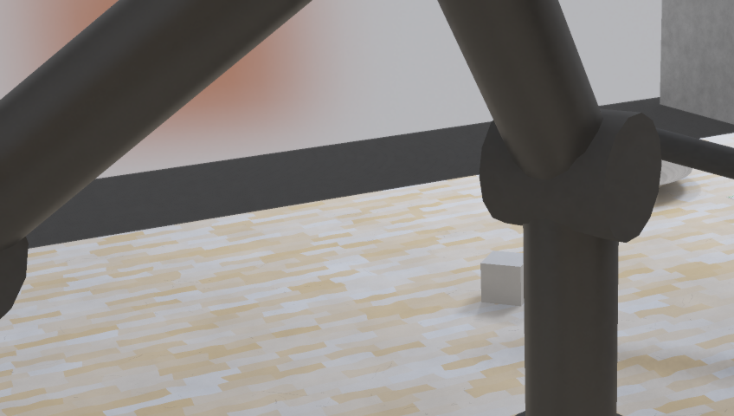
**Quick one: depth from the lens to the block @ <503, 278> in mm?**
Depth: 909 mm.

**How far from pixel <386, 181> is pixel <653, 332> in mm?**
It's about 4075 mm.

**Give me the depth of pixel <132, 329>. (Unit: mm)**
Close to 902 mm.

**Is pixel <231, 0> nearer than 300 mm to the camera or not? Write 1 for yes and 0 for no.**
0

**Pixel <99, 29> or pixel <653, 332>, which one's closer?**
Pixel <99, 29> is the nearer one.

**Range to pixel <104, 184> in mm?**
Estimated at 5106 mm.

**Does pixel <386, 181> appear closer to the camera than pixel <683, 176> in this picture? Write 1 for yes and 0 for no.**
0

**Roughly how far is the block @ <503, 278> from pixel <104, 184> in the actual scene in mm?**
It comes to 4381 mm.

